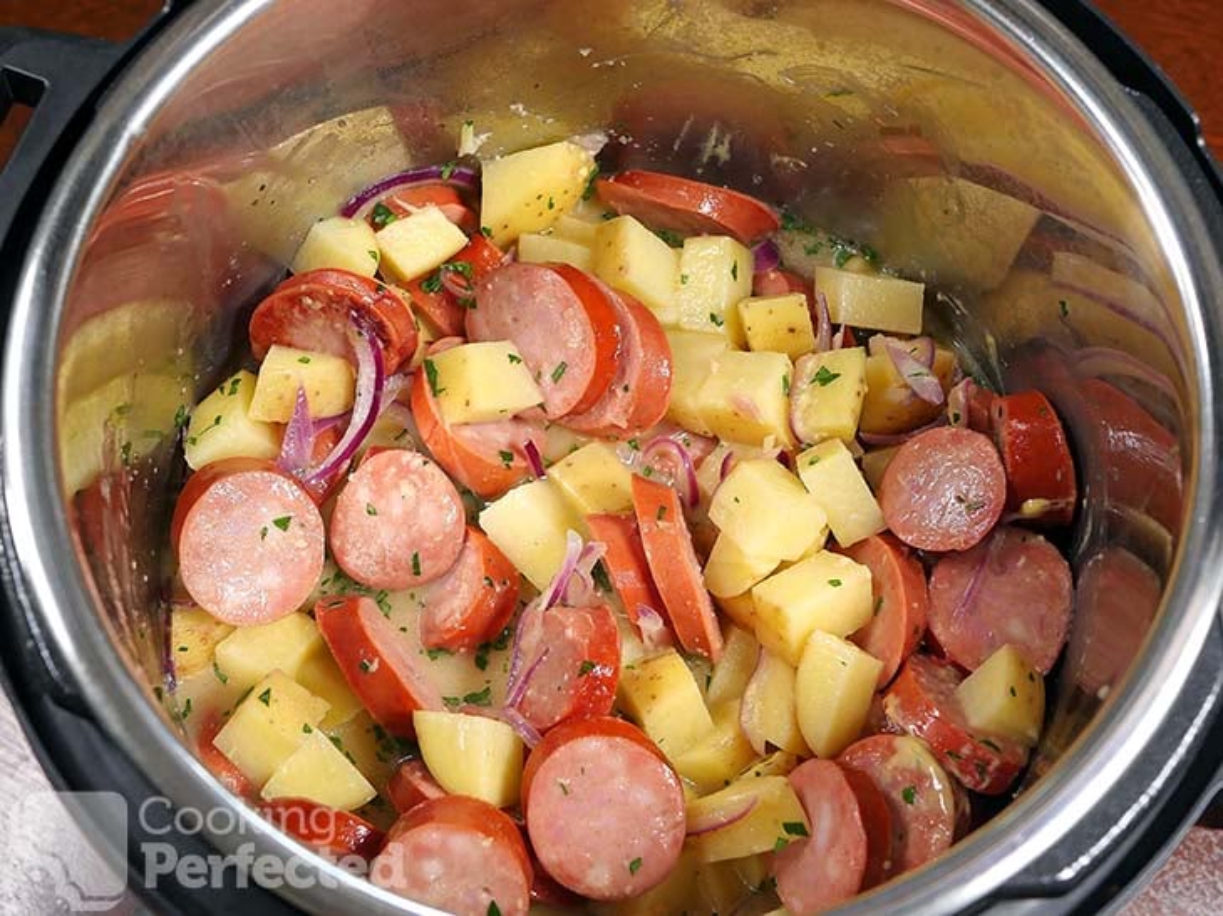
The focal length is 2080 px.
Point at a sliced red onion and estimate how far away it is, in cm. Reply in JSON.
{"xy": [359, 407], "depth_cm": 48.9}
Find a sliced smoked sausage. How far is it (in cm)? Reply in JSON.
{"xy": [603, 807], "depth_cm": 43.9}
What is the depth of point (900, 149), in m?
0.51
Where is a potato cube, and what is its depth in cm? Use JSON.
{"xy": [833, 692], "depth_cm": 46.2}
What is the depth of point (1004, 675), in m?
0.46
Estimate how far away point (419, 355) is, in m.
0.50
